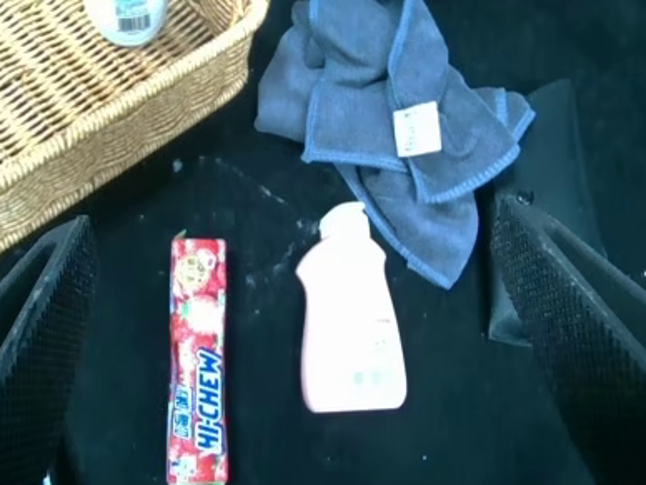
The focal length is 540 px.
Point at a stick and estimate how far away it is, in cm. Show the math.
Position in the image: (198, 362)
Edges: (170, 367), (223, 367)
Apparent span = 223 − 170 = 53 px
True span ≈ 2.7 cm
Distance from the camera = focal length × true span ÷ apparent span = 540 × 2.7 ÷ 53 = 27.5 cm
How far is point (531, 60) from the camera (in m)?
0.395
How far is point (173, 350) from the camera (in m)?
0.279
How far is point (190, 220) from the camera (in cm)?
31.8
